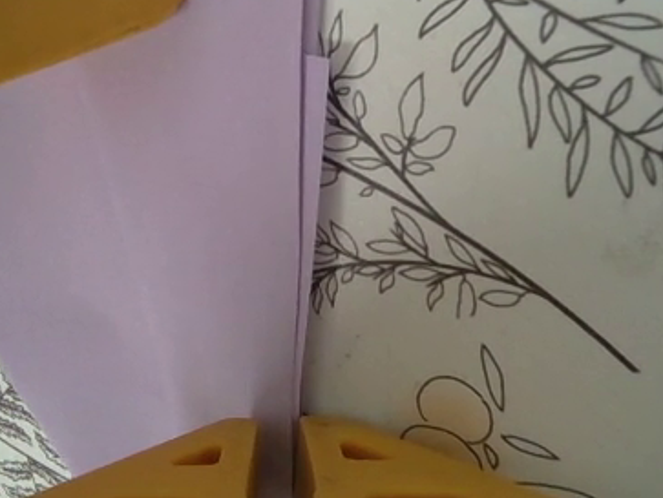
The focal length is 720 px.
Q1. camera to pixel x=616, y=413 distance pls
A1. 2.9 in

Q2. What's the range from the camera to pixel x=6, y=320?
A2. 4.6 in

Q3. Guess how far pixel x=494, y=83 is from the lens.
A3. 2.8 in

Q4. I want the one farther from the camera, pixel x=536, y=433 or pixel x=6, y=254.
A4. Pixel x=6, y=254

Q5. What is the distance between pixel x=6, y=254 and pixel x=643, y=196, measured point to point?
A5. 3.6 in

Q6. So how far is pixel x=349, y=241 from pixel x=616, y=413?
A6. 1.3 in

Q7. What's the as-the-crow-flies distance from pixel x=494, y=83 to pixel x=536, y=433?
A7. 1.5 in

